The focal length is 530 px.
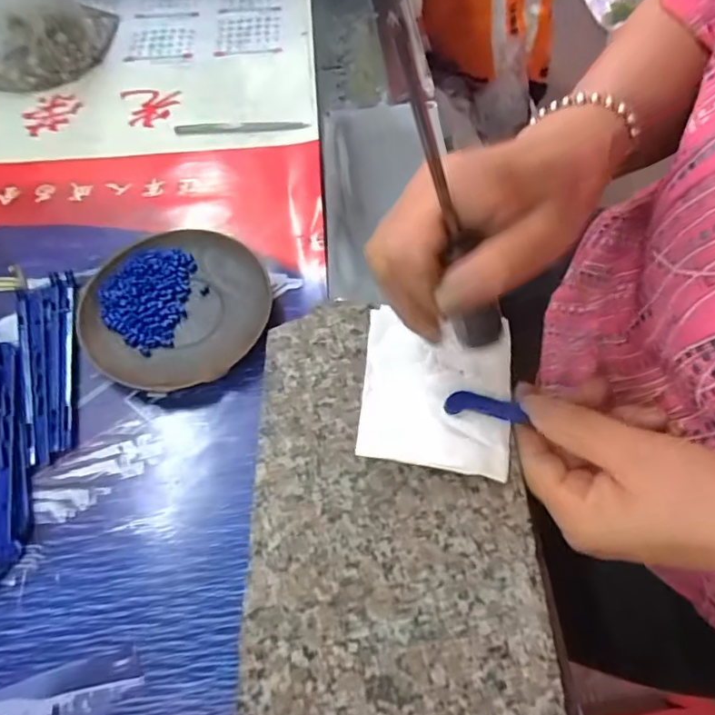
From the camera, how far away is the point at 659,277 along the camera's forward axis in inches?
10.50

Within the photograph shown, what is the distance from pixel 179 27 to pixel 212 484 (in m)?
0.449

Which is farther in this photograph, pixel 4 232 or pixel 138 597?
pixel 4 232

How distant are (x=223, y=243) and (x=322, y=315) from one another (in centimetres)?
9.1

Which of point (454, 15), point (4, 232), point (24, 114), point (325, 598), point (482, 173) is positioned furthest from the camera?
point (454, 15)

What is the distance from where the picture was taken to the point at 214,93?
0.444 metres

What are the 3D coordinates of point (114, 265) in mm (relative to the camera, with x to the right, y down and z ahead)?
(-158, -60, 339)

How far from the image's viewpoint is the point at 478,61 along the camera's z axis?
125.6cm

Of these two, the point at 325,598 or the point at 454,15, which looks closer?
the point at 325,598

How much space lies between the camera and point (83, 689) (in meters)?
0.242

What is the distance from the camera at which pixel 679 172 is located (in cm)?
25.3

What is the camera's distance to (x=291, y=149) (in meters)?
0.411

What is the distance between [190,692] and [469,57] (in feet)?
4.490

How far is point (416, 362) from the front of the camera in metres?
0.290

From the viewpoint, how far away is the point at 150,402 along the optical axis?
310 millimetres

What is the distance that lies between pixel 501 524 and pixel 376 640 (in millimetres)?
76

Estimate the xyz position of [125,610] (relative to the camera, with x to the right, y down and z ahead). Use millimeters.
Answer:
(-112, 122, 257)

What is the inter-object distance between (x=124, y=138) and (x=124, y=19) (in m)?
0.180

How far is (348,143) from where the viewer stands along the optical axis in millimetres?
407

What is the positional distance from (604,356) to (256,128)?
0.313 meters

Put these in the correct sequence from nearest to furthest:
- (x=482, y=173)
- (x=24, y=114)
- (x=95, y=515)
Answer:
(x=482, y=173) < (x=95, y=515) < (x=24, y=114)

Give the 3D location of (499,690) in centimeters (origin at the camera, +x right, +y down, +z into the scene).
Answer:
(5.8, 13.6, 22.1)

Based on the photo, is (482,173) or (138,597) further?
(138,597)
